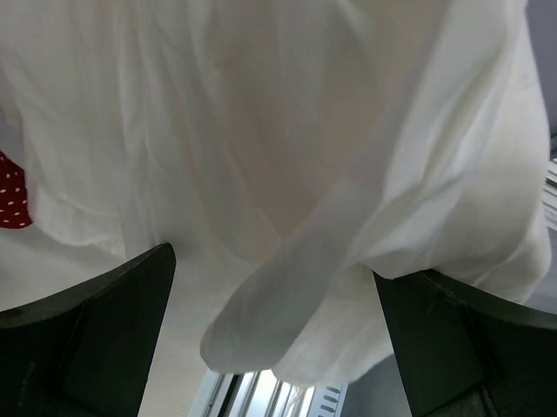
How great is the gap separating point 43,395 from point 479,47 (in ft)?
0.398

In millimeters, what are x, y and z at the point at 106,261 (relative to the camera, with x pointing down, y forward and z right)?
(59, 401, -206)

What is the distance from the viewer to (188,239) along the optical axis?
0.153m

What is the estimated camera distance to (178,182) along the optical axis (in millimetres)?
142

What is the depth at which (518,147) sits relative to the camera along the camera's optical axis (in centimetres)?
9.2

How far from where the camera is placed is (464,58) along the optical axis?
7.8 cm

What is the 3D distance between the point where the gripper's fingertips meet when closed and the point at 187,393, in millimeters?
309

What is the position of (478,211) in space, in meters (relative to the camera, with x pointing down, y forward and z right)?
(0.000, 0.097, 0.057)

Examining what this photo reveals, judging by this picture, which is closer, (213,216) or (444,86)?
(444,86)

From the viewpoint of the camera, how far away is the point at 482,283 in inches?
4.18

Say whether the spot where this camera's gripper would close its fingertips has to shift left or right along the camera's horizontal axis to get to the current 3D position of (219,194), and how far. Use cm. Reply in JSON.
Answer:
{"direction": "left", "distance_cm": 2.3}

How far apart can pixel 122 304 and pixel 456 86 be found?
0.108 meters

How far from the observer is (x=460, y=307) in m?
0.082

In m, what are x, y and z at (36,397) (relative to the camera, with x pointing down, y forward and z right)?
(0.037, 0.067, -0.048)

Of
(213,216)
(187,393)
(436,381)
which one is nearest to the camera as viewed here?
(436,381)

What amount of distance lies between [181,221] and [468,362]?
4.60 inches

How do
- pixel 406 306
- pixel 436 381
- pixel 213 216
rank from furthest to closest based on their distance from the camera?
pixel 213 216, pixel 406 306, pixel 436 381

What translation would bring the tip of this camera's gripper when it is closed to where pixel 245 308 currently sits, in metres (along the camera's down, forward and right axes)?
(0.014, -0.032, -0.010)

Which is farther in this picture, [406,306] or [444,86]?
[406,306]

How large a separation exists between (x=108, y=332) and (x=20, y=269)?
1.233ft

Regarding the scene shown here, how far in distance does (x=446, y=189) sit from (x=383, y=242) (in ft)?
0.073

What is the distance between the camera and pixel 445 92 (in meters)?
0.081

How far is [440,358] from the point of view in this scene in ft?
0.296

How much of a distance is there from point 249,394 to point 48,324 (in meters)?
0.374

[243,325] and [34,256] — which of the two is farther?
[34,256]

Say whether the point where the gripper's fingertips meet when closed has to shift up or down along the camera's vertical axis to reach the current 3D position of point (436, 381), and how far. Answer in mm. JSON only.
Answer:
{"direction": "down", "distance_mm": 28}

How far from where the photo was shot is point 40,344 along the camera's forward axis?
0.066 metres
